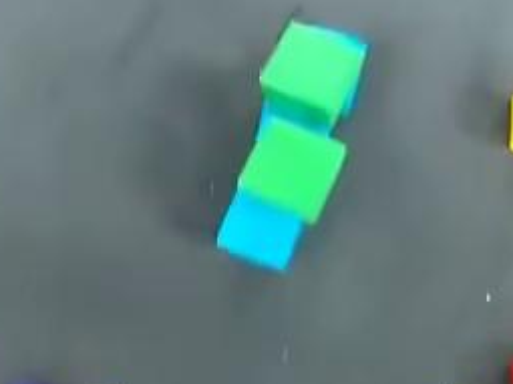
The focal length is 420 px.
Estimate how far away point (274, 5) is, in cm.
21.4
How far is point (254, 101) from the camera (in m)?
0.213
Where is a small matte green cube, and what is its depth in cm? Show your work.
Position in the image: (290, 171)
Edges: (254, 149), (332, 186)
Size in the image = √((332 - 254)² + (186 - 149)²) = 86 px
Actual size ≈ 3.1 cm
Depth = focal length · actual size / size in the image = 420 · 3.1 / 86 = 15.1 cm
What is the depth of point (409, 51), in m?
0.206
